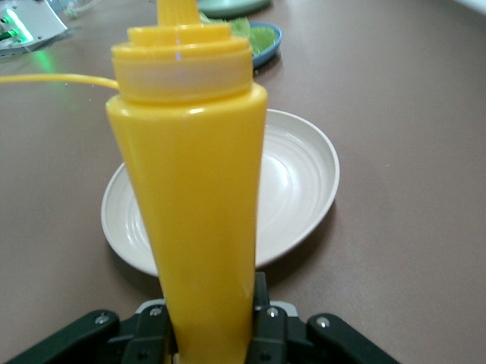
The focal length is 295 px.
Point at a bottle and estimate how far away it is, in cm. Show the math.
Location: (189, 197)
Opposite edges: (130, 177), (258, 187)
Span in pixels = √((258 − 130)² + (187 − 177)²) = 128 px
True span ≈ 3.9 cm
Depth = focal length × true span ÷ span in pixels = 295 × 3.9 ÷ 128 = 9.0 cm
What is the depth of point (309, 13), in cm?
61.9
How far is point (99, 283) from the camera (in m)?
0.218
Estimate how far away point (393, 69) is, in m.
0.381
